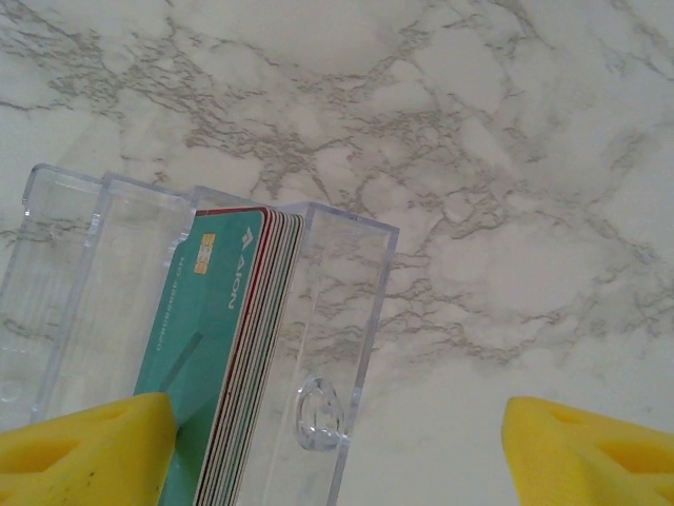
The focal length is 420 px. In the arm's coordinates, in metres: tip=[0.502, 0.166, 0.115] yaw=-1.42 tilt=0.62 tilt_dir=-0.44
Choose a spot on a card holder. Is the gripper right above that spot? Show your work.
Card holder: at (97, 242)
Where the gripper would land: (260, 352)
Error right in the picture ≈ -0.066 m
Error up in the picture ≈ 0.047 m
Picture right, in the arm's axes = (cos(yaw), sin(yaw)) = (cos(-1.42), sin(-1.42)) = (0.150, -0.989)
Picture up, in the arm's axes = (-sin(yaw), cos(yaw)) = (0.989, 0.150)
Move = error right × picture right + error up × picture up = -0.066 × (0.150, -0.989) + 0.047 × (0.989, 0.150) = (0.037, 0.072) m
New position = tip + move = (0.502, 0.166) + (0.037, 0.072) = (0.539, 0.238) m
Length of the move = √(0.037² + 0.072²) = 0.081 m
Lined up (within 0.02 m)? 0.081 ≥ 0.02, so no
